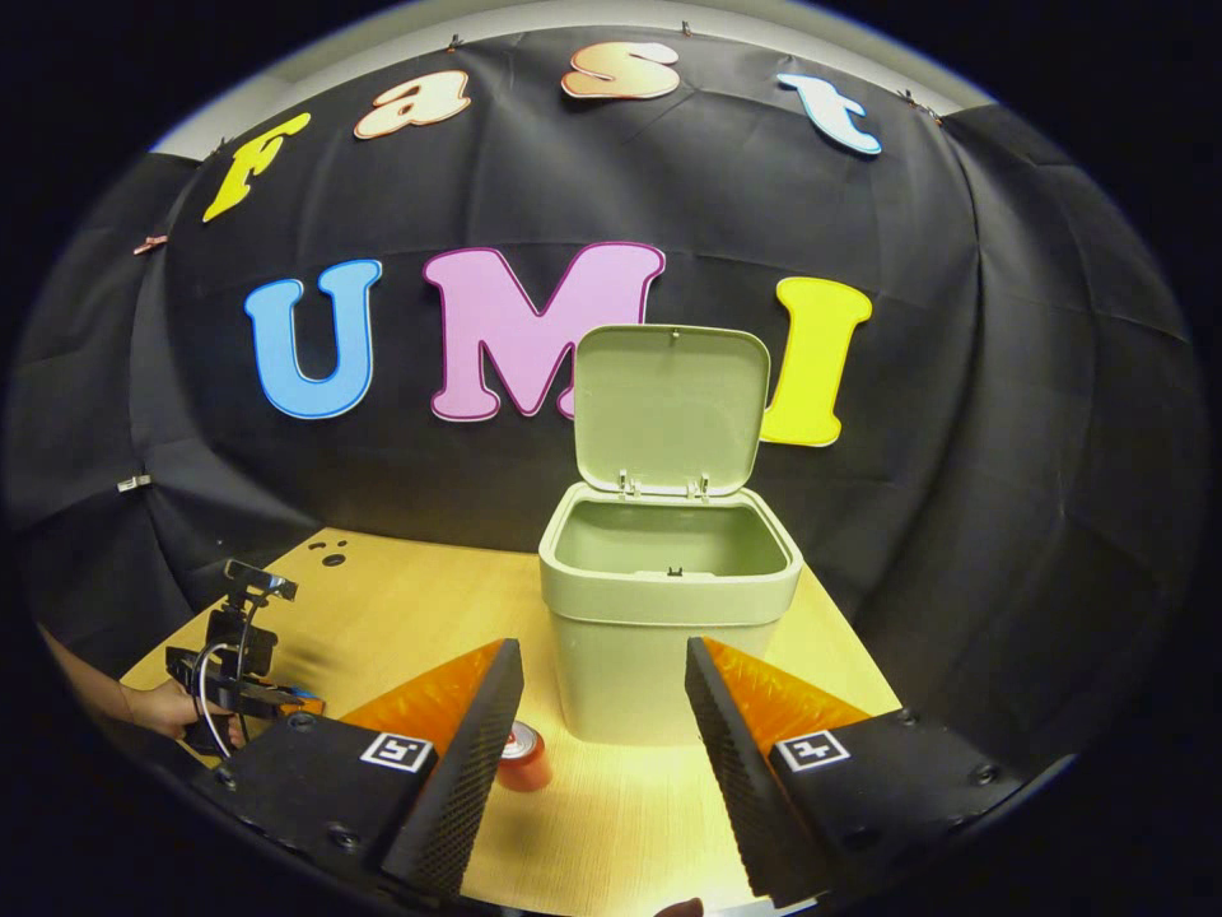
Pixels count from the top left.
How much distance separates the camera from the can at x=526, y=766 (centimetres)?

26.4 centimetres.

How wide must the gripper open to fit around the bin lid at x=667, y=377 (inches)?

7.6 inches.

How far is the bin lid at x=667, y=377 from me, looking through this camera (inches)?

15.2 inches.

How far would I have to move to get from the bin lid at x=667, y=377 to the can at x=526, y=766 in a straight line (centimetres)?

43.5 centimetres.

